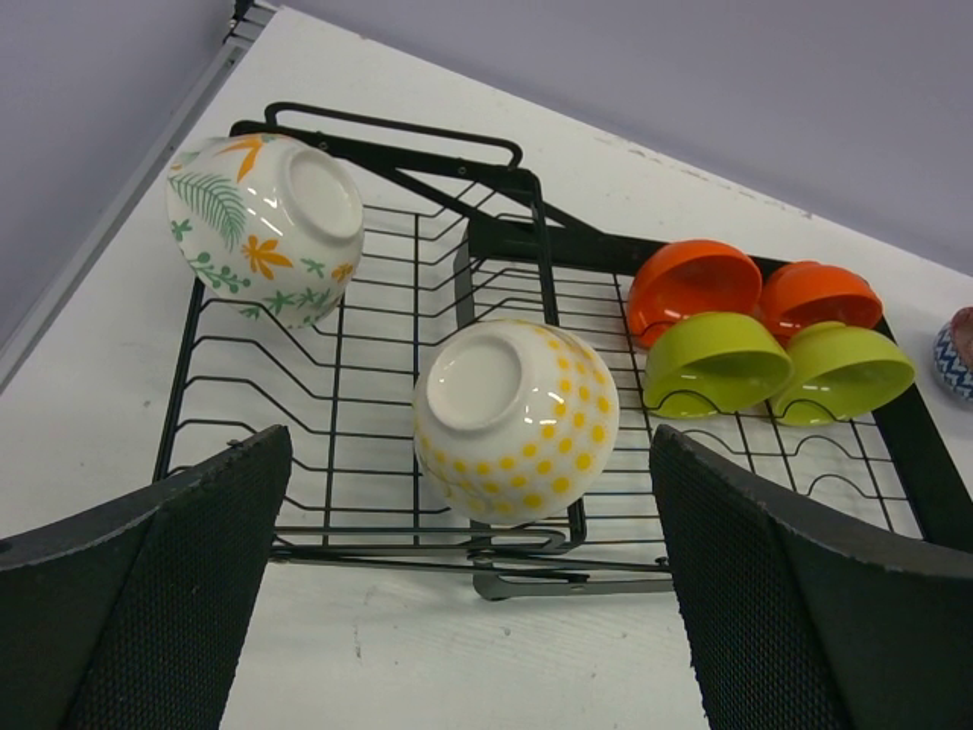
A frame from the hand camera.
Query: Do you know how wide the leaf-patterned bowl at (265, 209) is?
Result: 9 cm.
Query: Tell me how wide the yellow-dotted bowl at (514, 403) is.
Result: 10 cm.
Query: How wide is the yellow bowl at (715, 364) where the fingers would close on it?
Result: 10 cm.
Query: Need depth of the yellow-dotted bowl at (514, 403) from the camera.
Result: 26 cm.
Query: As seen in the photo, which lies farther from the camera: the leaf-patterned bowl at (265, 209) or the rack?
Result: The rack.
